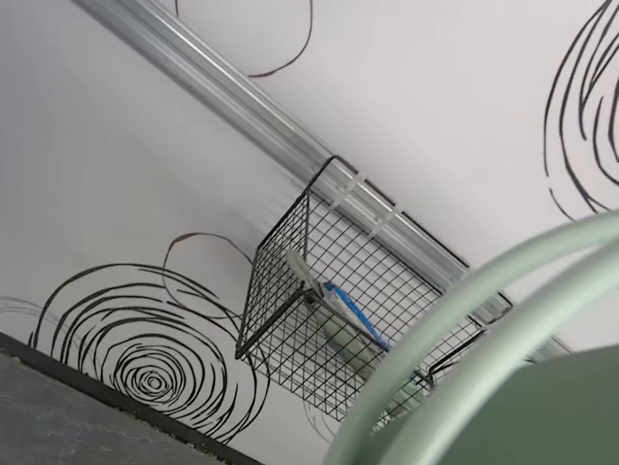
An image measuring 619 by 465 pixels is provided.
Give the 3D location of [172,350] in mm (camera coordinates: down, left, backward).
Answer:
(151, 183, -645)

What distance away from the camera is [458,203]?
1.694 feet

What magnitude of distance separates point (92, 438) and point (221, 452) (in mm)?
195

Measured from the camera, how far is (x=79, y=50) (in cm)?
47.3

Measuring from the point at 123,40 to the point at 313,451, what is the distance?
22.41 inches

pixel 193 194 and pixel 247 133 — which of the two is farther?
pixel 193 194

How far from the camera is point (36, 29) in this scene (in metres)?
0.467

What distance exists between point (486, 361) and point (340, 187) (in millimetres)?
405

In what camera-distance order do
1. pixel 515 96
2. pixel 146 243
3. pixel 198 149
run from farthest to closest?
pixel 146 243 > pixel 198 149 > pixel 515 96

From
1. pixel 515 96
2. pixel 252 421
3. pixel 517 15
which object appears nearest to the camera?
pixel 517 15

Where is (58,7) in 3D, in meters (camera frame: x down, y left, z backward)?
(-0.178, 0.219, -0.458)

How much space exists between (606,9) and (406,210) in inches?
8.59

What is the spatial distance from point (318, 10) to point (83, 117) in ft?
0.813

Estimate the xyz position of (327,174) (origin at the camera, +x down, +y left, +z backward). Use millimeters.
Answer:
(-46, -17, -466)

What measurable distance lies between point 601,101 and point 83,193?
20.49 inches

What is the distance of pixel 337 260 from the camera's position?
526 mm

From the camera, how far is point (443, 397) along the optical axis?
0.069m

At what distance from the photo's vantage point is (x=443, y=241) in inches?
19.72

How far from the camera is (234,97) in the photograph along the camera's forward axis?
1.444 ft

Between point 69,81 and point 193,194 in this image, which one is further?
point 193,194

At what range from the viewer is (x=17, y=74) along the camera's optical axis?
1.597 feet

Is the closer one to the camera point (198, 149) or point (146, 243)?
point (198, 149)

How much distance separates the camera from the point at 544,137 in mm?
478
